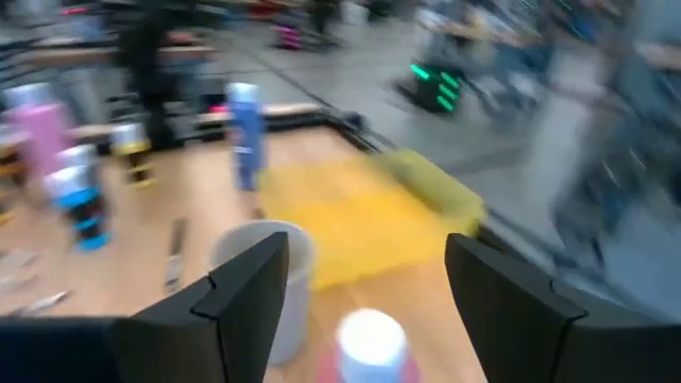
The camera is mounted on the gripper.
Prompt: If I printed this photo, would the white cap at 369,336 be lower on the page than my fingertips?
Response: Yes

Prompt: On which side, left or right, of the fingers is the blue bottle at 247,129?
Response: Left

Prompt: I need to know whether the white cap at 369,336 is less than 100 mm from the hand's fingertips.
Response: Yes

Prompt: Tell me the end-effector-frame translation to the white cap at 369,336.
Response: 3 mm right, then 57 mm down, then 22 mm forward

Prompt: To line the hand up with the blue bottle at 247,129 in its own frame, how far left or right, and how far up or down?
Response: 146 mm left, then 41 mm down

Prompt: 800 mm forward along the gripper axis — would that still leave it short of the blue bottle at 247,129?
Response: No

